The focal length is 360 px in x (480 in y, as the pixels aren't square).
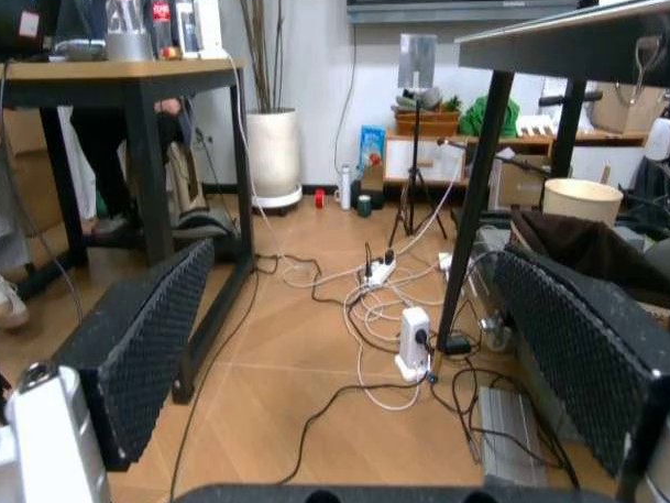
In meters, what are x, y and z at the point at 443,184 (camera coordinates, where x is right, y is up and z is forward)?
(0.692, 0.320, 2.279)

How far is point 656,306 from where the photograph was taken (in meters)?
0.888

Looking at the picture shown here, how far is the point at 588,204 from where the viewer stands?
126.7 centimetres

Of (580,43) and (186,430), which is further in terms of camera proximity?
(186,430)

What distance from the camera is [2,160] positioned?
1238 mm

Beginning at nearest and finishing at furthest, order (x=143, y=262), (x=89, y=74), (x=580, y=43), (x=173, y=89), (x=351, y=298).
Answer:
(x=580, y=43) → (x=89, y=74) → (x=173, y=89) → (x=351, y=298) → (x=143, y=262)

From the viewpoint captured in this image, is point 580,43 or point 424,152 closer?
point 580,43

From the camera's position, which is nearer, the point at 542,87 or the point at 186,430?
the point at 186,430

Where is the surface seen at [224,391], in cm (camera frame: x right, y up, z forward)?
(-35.0, -33.4, 112.9)

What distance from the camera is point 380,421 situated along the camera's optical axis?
1033 mm

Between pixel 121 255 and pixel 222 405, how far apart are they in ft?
3.830

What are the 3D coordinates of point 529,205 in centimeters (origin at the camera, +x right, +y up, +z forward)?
(109.1, 19.4, 201.4)

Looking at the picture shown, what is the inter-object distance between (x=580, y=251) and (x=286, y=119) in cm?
159.9

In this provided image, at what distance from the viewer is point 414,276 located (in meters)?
1.690

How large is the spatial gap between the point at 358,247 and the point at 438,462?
1.131 metres

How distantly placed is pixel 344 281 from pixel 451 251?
2.040ft

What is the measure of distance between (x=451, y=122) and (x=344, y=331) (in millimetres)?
1334

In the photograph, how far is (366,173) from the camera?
2351mm

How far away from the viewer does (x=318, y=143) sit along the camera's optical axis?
2.598m

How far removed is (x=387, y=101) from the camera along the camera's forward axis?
246.5 cm

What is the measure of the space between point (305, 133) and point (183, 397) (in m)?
1.822

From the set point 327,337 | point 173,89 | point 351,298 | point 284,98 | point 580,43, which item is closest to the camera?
point 580,43

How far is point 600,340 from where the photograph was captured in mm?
75
